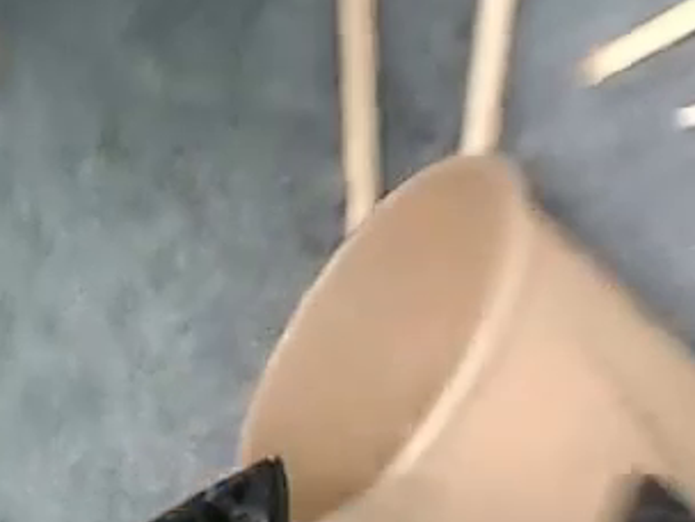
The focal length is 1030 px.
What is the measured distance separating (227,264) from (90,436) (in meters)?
0.045

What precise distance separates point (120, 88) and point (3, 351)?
58 millimetres

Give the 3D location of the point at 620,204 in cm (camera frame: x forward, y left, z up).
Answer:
(20.7, -5.5, 1.1)

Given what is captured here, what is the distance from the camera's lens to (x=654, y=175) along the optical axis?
8.15 inches

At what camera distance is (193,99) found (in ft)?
0.656

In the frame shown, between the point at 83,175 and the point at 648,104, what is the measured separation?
4.37 inches

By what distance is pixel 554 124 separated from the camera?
0.206 meters

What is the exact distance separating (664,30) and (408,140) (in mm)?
54

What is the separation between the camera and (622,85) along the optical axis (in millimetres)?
205

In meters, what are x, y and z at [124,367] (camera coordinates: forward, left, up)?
(0.207, 0.045, -0.021)

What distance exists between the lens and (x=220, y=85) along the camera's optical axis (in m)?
0.201

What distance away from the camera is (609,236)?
0.683 feet

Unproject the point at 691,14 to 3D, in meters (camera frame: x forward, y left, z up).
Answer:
(0.204, -0.067, 0.048)

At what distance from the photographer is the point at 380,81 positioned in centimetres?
20.4

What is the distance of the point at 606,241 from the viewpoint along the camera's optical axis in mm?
208

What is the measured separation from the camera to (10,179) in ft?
0.668

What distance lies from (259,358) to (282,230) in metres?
0.027
